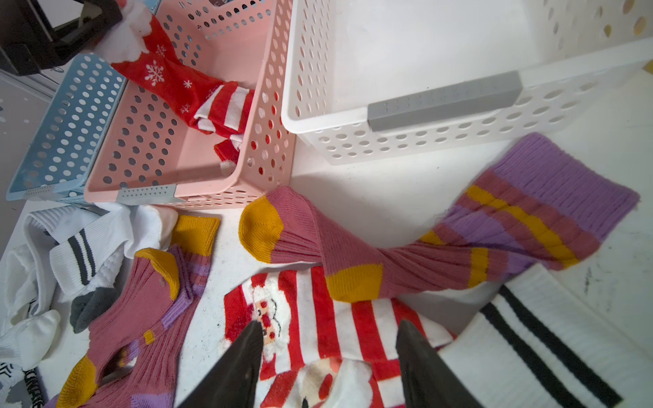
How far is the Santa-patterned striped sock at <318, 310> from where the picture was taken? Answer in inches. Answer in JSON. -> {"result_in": 7.3}
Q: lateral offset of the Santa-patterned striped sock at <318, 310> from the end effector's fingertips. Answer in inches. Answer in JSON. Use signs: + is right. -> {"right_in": -0.3}
